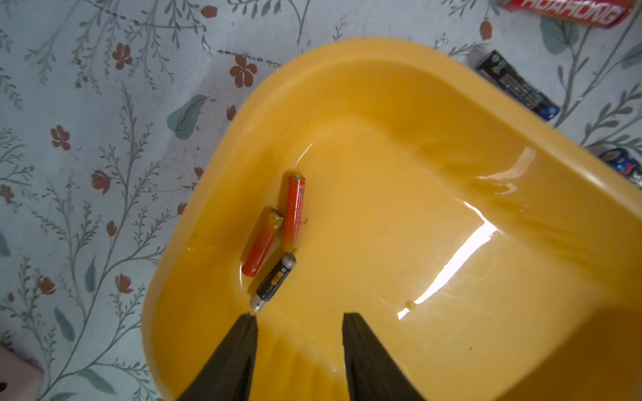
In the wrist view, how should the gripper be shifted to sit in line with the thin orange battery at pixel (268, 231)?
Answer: left 23 millimeters / up 9 millimeters
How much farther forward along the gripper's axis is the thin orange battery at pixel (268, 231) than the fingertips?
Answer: approximately 52 millimeters
